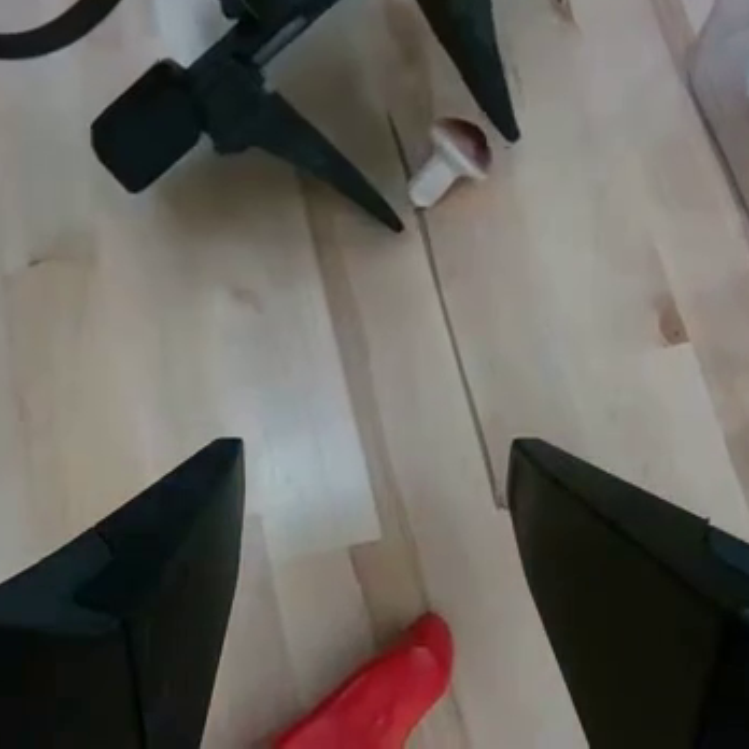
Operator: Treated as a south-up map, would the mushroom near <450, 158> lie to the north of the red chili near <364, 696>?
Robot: no
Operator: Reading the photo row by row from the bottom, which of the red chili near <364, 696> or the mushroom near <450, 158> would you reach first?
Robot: the red chili
